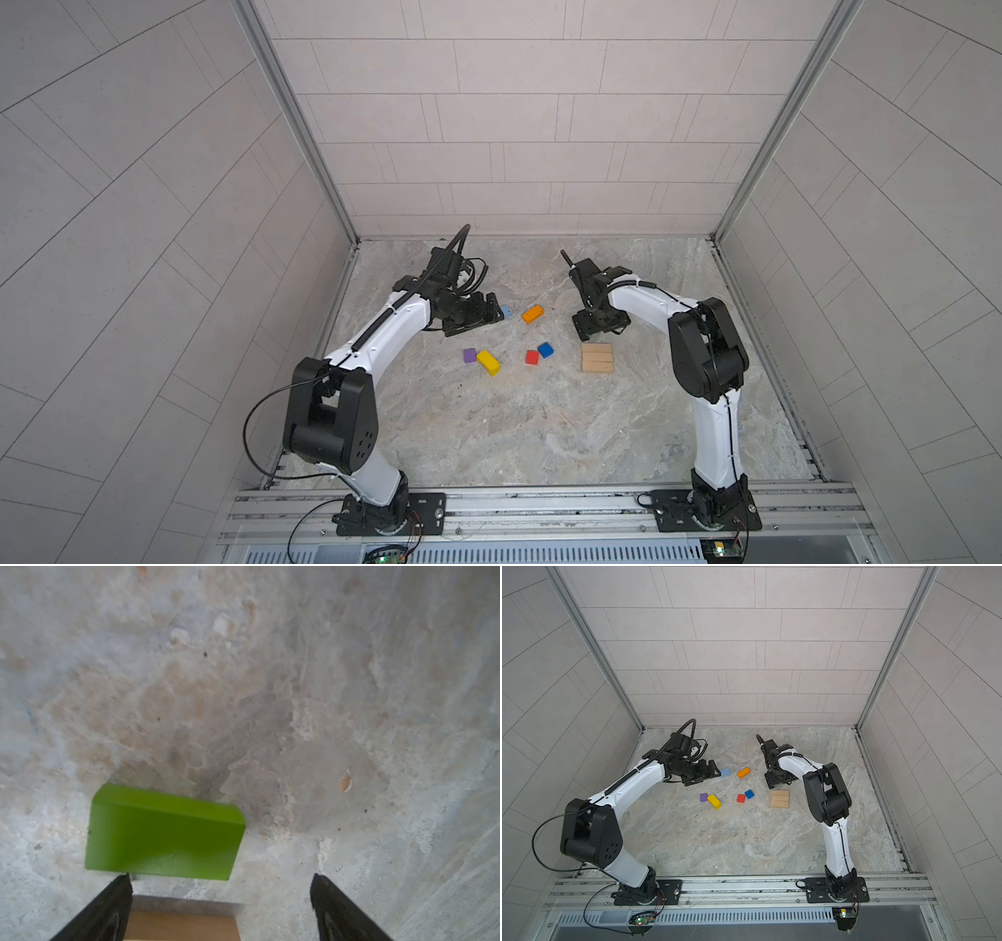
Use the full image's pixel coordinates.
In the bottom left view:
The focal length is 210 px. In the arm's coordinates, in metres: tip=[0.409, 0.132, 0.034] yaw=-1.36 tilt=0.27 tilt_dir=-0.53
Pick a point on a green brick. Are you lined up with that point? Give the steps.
Green brick: at (164, 832)
Where the gripper would land: (216, 885)
Gap right in the picture ~ -0.021 m
Gap up in the picture ~ 0.028 m
Picture right, in the arm's axes = (cos(yaw), sin(yaw)) = (cos(-1.36), sin(-1.36)) = (0.209, -0.978)
Picture up, in the arm's axes = (-sin(yaw), cos(yaw)) = (0.978, 0.209)
Move = gap right * picture right + gap up * picture up = -0.021 * (0.209, -0.978) + 0.028 * (0.978, 0.209) = (0.023, 0.026) m
Target = tip + move = (0.409, 0.132) + (0.023, 0.026) = (0.432, 0.158) m
Length of the move = sqrt(0.023**2 + 0.026**2) = 0.035 m
Lined up (within 0.02 m)? 0.035 >= 0.02, so no
